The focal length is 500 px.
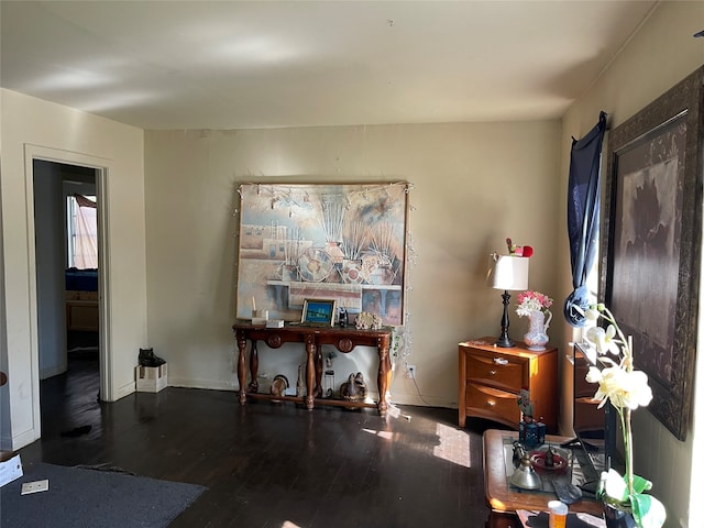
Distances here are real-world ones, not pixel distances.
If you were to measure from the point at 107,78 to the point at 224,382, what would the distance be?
9.30 feet

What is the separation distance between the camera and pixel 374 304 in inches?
171

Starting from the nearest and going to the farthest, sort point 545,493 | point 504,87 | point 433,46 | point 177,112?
point 545,493, point 433,46, point 504,87, point 177,112

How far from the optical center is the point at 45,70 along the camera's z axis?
9.81 ft

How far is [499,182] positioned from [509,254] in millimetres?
651

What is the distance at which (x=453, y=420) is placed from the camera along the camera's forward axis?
4043 mm

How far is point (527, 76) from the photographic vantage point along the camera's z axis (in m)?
2.97

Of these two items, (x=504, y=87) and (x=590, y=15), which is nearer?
(x=590, y=15)

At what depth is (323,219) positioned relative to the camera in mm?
4414

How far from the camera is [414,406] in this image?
436cm

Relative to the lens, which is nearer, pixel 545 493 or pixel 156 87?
pixel 545 493

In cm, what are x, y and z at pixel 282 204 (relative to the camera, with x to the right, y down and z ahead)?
(-63, -54, 450)

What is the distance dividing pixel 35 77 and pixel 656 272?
141 inches

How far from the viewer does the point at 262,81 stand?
10.2ft

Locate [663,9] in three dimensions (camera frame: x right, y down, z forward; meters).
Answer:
(1.22, -1.00, 1.94)

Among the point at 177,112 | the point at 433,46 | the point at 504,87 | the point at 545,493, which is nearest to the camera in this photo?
the point at 545,493

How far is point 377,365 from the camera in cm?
440

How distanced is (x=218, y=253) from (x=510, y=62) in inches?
122

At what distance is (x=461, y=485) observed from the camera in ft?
9.77

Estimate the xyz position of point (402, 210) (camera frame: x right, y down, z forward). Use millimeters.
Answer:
(432, -461, 4277)

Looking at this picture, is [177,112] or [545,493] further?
[177,112]

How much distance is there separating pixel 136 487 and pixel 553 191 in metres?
3.68

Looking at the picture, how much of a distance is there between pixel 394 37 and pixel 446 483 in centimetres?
252
